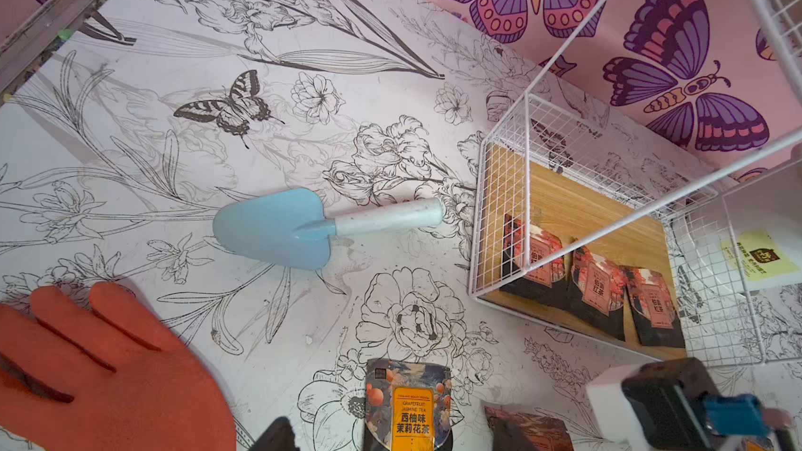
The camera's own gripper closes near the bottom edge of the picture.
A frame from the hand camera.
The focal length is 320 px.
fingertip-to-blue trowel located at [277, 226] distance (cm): 21.1
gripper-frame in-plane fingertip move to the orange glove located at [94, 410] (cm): left by 17.9 / down by 7.4
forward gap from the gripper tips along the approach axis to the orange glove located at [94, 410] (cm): 6.8
